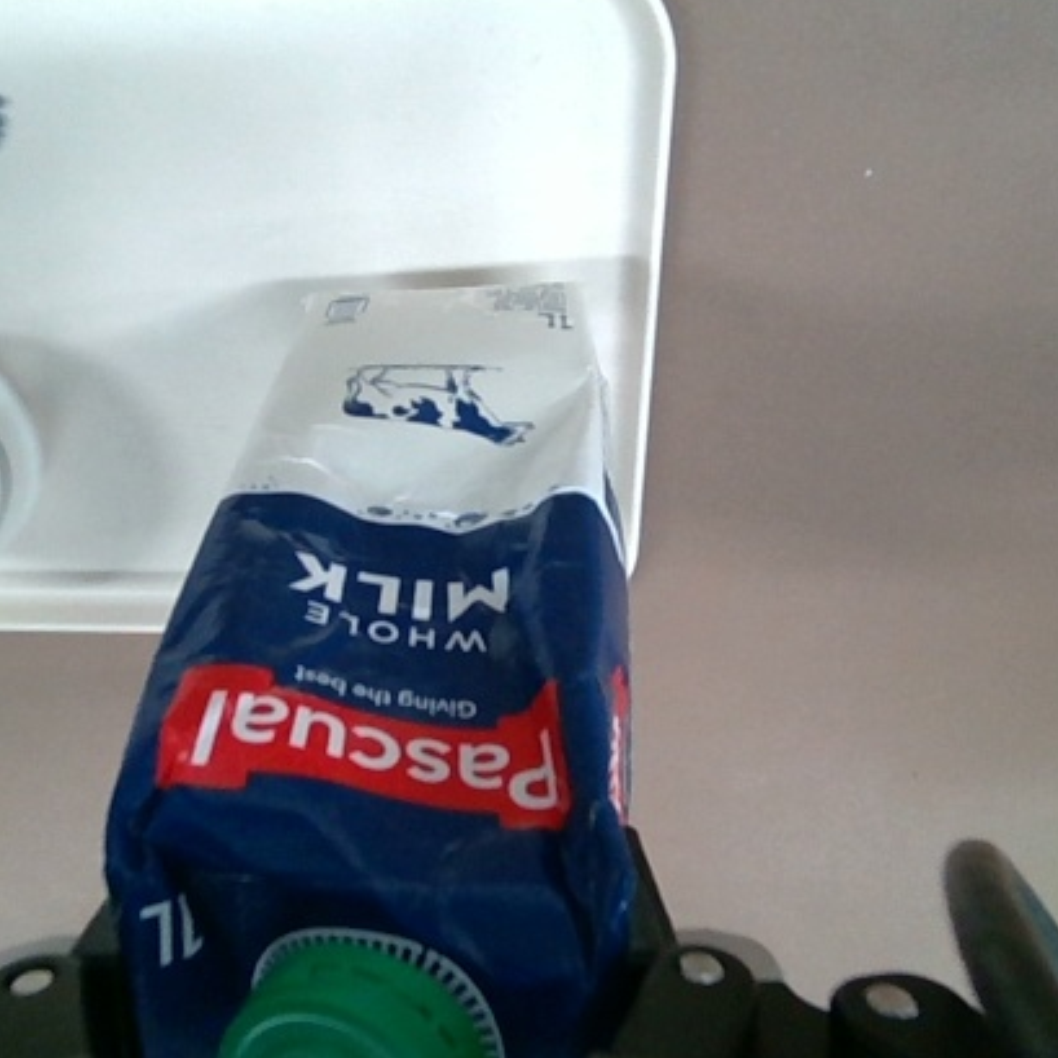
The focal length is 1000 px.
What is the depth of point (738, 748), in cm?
40.2
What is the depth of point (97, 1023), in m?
0.11
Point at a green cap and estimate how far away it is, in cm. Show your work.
Location: (345, 1036)
Edge pixels: (228, 1030), (477, 1030)
Span in pixels = 477 − 228 = 249 px
Actual span ≈ 2.8 cm
Distance from the camera = focal length × actual span / span in pixels = 1000 × 2.8 / 249 = 11.2 cm
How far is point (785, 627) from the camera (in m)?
0.37
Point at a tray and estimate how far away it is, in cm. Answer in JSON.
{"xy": [86, 161], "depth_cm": 29.0}
